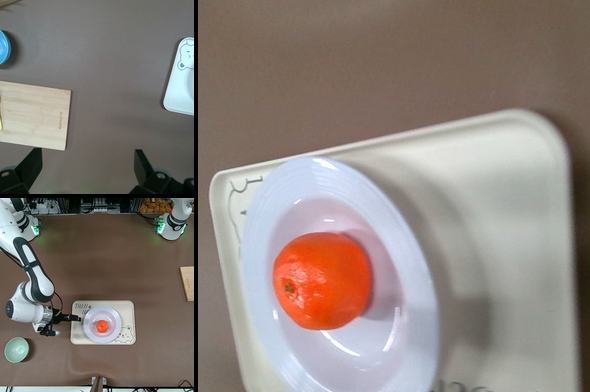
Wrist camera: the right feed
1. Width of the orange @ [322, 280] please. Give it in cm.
7.4
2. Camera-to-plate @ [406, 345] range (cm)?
31.0
